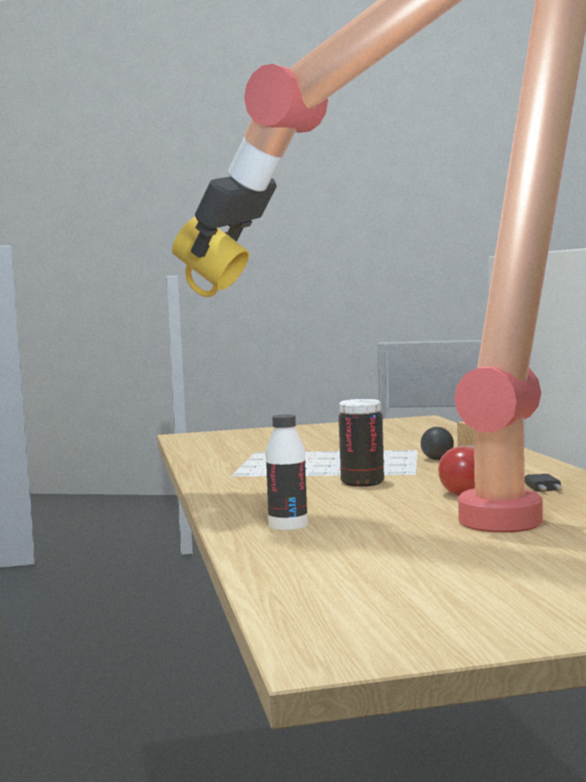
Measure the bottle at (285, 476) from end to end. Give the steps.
Actual size ≈ 14.4 cm
Opposite edges: (283, 414), (288, 529)
Apparent size = √((288 - 283)² + (529 - 414)²) = 115 px
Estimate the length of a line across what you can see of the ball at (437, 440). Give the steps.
Actual size ≈ 5.5 cm
Opposite edges: (424, 454), (448, 430)
Apparent size = √((448 - 424)² + (454 - 430)²) = 34 px
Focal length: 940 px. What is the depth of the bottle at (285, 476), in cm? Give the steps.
Distance from the camera = focal length · actual size / apparent size = 940 · 14.4 / 115 = 117.7 cm
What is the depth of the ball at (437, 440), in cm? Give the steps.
Distance from the camera = focal length · actual size / apparent size = 940 · 5.5 / 34 = 152.1 cm
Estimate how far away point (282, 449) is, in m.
1.173
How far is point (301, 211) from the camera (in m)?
4.489
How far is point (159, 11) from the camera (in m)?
4.519
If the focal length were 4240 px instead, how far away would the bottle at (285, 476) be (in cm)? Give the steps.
Distance from the camera = focal length · actual size / apparent size = 4240 · 14.4 / 115 = 530.9 cm
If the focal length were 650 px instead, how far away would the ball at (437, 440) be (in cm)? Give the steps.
Distance from the camera = focal length · actual size / apparent size = 650 · 5.5 / 34 = 105.1 cm
